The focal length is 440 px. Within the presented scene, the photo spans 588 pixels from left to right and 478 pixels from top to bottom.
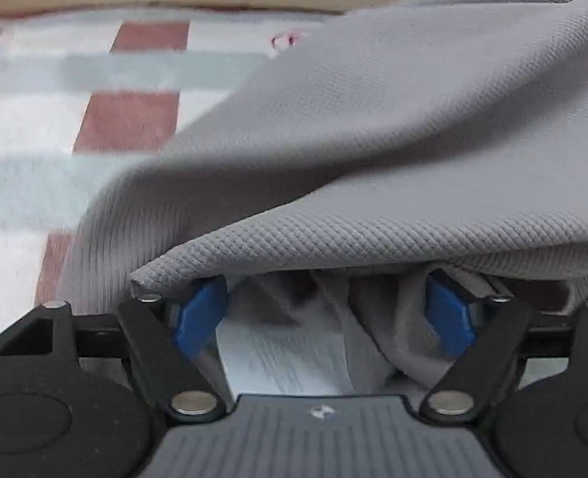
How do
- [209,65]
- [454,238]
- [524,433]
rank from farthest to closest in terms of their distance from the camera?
1. [209,65]
2. [454,238]
3. [524,433]

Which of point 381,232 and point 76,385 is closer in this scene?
point 76,385

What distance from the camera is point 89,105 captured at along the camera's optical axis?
0.948 ft

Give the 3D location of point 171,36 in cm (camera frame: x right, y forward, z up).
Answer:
(-11.7, 36.5, 18.5)

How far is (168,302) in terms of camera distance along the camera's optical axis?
4.16 inches

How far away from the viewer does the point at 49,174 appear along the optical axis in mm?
243

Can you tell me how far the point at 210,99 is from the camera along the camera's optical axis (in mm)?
311

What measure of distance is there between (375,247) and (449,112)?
1.83 inches

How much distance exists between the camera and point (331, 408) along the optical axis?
0.212ft

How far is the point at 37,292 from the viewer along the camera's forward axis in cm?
19.3

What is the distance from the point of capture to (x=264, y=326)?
0.196 meters

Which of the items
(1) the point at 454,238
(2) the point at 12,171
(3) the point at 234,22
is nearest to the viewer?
(1) the point at 454,238

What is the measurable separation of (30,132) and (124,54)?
0.395ft

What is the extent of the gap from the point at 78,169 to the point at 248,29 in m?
0.236

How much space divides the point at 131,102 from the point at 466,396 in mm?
303

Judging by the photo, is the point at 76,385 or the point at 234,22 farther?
the point at 234,22

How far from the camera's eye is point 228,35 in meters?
0.379

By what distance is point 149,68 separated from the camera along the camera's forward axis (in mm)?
327

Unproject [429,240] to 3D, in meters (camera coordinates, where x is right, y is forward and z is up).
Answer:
(0.033, 0.103, -0.001)

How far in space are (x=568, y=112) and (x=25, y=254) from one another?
0.845 feet

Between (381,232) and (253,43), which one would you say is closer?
(381,232)

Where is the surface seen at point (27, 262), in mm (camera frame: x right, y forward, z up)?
(-143, 203, -17)

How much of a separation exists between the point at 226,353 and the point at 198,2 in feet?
1.255
